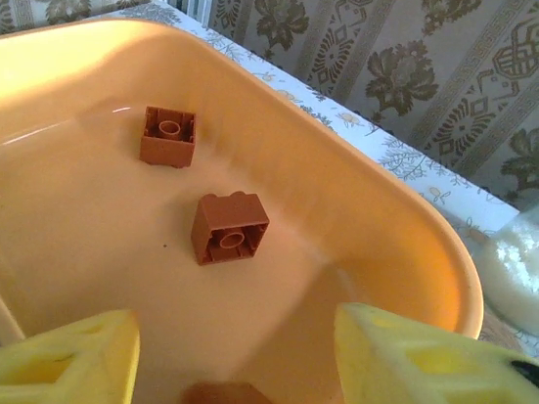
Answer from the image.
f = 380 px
Question: To center the gripper on the orange-yellow tray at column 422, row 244, go left or right? Answer in a sentence.
Answer: To line up with the orange-yellow tray, the gripper must shift right.

Question: How far away along the pointing direction is the brown block from the gripper fingertips? Answer in a sentence.
Answer: Only counting the approach direction, the brown block is forward of the fingertip plane by 0.03 metres.

Question: How far is the orange-yellow tray in front of your fingers, counting only the direction they point? Answer in a sentence.
Answer: For the fingertips to be even with the orange-yellow tray, the arm must advance 0.07 metres.

Question: pointing at the brown block: required horizontal and vertical move
Answer in a sentence.
Answer: Relative to where the gripper currently aims, the brown block lies 0.00 metres left and 0.08 metres down.

